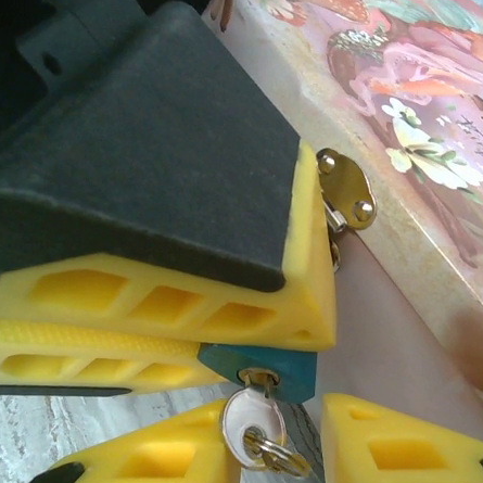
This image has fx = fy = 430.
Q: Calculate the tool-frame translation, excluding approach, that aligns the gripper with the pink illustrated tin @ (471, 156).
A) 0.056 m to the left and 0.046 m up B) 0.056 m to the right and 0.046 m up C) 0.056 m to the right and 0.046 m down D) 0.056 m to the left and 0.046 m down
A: B
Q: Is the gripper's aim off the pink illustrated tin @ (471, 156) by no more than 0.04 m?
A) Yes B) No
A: B
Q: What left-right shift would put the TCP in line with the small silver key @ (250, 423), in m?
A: 0.006 m to the left.
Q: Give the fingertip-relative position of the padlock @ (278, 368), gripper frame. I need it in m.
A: 0.001 m to the left, 0.019 m up and 0.006 m back.
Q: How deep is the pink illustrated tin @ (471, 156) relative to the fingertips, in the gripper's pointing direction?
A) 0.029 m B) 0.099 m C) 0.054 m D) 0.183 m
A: C
